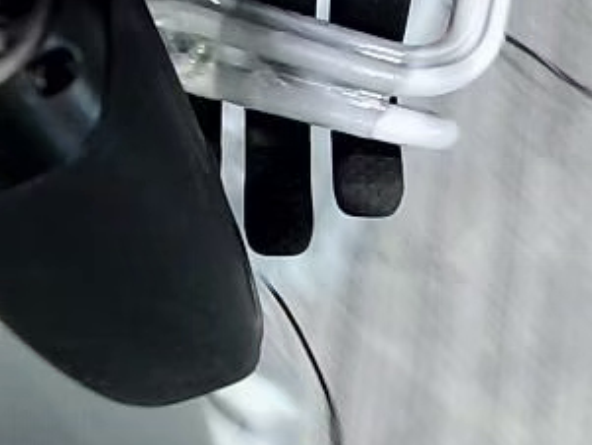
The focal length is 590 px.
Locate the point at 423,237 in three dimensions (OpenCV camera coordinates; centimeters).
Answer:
(13.4, 1.3, 66.0)

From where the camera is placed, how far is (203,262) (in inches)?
3.04

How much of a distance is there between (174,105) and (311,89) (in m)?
0.05

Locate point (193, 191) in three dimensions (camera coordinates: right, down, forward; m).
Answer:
(-0.012, -0.004, 0.071)

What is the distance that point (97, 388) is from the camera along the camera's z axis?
3.44 inches

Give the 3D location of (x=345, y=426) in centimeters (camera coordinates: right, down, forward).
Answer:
(4.7, 20.7, 65.9)

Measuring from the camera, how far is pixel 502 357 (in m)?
0.67

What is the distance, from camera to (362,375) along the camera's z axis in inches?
25.98

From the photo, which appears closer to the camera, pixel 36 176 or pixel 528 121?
pixel 36 176

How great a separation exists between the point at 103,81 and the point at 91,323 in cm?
3.2

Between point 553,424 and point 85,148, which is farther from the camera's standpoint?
point 553,424

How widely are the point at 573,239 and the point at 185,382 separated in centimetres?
65.5

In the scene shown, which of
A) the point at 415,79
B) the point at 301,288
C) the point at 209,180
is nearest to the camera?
the point at 209,180

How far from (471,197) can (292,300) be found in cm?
22.0

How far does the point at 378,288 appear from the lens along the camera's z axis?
25.95 inches

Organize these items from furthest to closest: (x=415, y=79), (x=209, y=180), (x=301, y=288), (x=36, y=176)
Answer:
(x=301, y=288)
(x=415, y=79)
(x=209, y=180)
(x=36, y=176)

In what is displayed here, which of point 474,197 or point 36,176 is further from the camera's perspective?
point 474,197

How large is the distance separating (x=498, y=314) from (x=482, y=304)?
0.02m

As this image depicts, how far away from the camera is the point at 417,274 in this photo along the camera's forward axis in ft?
2.17

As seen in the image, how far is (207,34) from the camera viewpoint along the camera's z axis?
4.23 inches

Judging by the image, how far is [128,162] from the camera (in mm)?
59

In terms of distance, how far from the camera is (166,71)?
0.06m
